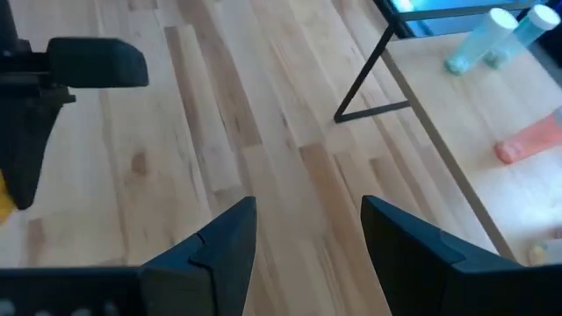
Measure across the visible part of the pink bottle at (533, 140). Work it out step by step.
Physical size ≈ 2.4 cm
Edge pixels: (526, 127), (540, 151)
Size in pixels = √((540 − 526)² + (151 − 127)²) = 28 px
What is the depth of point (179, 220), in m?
0.319
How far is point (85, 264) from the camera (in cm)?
28.3
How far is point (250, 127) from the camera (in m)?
0.389
